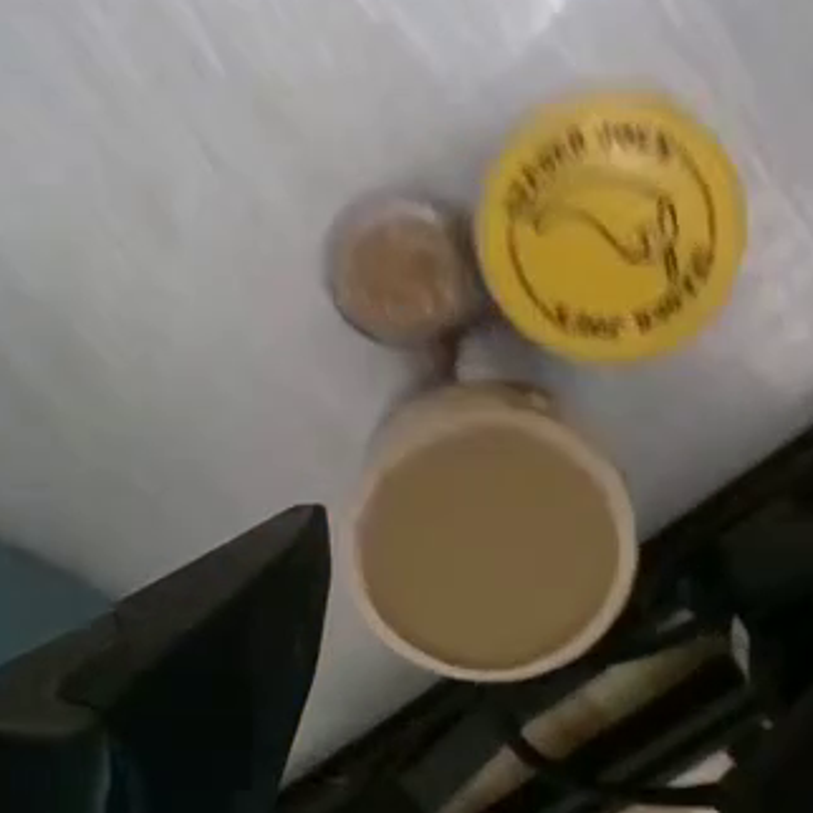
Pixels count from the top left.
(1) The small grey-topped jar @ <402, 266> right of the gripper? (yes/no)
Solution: no
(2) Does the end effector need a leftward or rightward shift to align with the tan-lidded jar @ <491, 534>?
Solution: left
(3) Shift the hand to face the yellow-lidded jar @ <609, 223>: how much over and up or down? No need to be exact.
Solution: right 1 centimetre; up 3 centimetres
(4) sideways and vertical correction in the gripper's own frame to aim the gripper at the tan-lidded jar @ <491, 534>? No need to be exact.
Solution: left 1 centimetre, down 3 centimetres
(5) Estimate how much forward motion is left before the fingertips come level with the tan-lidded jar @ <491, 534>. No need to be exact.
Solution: approx. 5 centimetres
